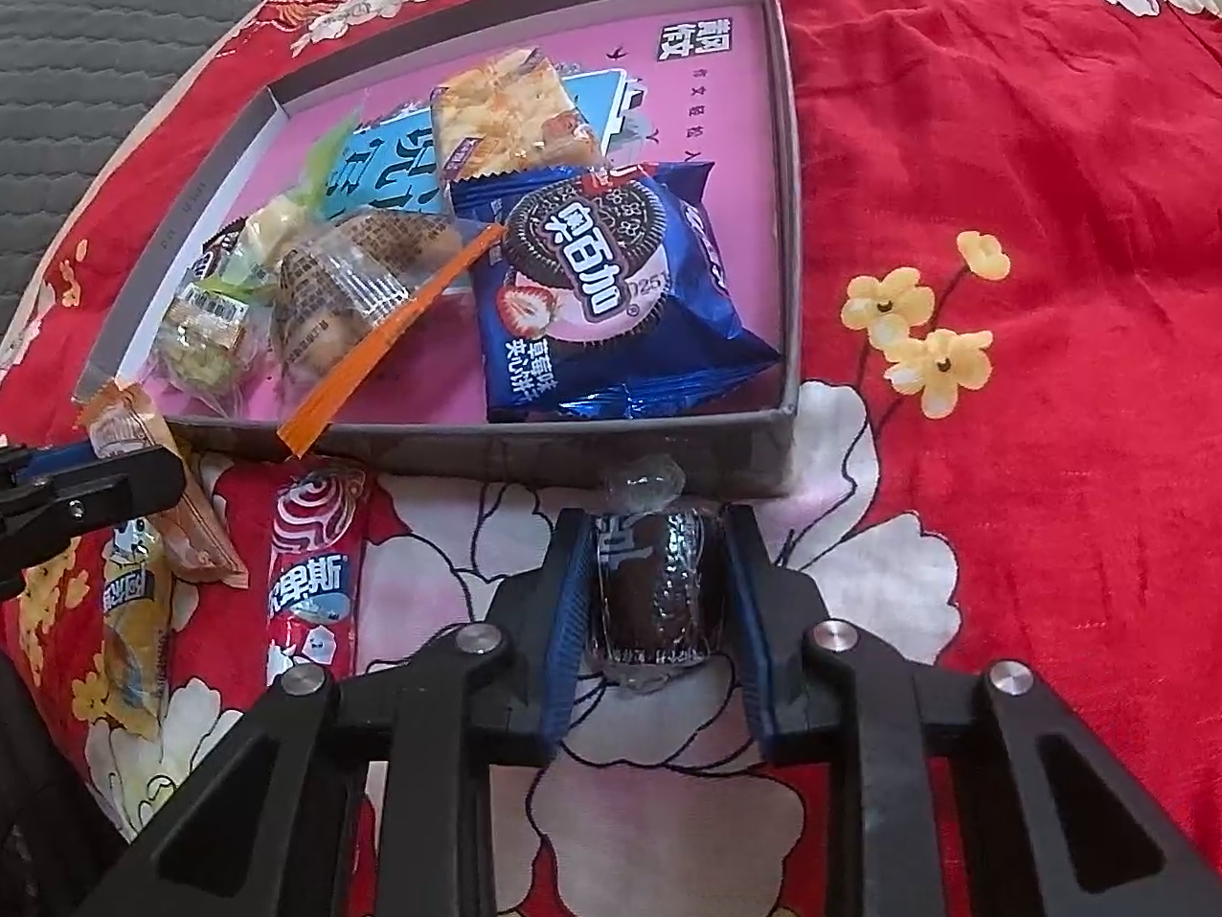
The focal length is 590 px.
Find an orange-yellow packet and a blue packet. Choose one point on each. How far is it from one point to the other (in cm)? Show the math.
Orange-yellow packet: pixel (199, 557), depth ≈ 13.5 cm
Blue packet: pixel (604, 302), depth ≈ 12.2 cm
Gap in the image plane ≈ 14.9 cm
Depth gap = 13.5 - 12.2 = 1.3 cm
Straight-line distance = √(gap in the image plane² + depth gap²) = √(14.9² + 1.3²) = 15.0 cm
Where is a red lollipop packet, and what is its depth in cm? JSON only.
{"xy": [322, 505], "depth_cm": 13.3}
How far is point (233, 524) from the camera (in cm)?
14.8
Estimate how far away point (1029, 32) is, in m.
0.180
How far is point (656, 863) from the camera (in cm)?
8.3
